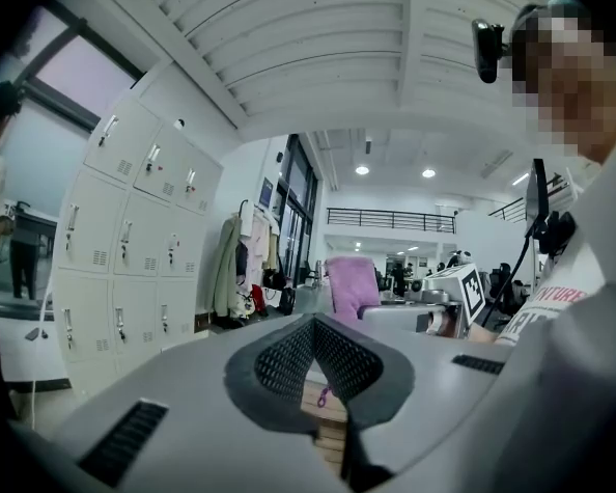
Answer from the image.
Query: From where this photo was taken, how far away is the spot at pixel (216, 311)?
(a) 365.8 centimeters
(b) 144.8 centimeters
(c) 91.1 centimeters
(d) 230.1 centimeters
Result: (b) 144.8 centimeters
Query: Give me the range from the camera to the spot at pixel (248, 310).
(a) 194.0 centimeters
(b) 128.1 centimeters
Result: (a) 194.0 centimeters
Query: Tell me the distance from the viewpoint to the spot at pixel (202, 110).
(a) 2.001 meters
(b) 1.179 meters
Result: (b) 1.179 meters
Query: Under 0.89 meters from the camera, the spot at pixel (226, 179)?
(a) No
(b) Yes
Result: (a) No
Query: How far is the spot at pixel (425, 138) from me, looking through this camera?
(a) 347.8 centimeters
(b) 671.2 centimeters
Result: (a) 347.8 centimeters
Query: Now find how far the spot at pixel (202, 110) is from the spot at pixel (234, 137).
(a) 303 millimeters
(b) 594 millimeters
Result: (b) 594 millimeters
